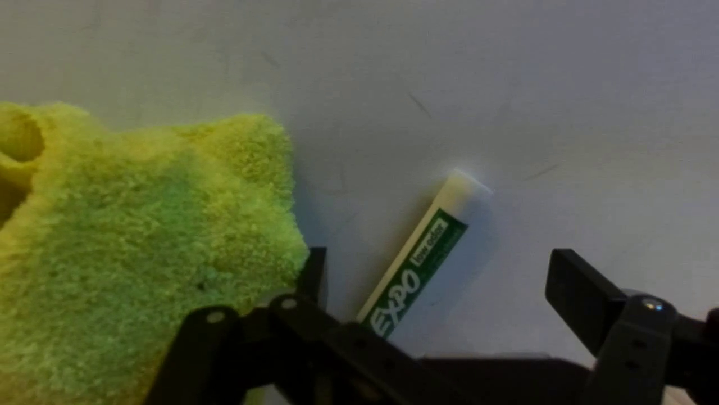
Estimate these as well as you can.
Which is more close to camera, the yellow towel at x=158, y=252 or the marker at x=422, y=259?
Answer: yellow towel
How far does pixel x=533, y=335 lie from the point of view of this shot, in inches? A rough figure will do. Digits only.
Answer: 8
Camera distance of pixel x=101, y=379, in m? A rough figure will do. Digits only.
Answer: 0.11
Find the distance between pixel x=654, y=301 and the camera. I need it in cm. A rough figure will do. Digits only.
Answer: 12
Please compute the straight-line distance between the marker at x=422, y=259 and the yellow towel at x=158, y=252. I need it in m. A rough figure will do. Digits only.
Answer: 0.10
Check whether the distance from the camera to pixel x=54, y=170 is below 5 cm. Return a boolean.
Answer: false
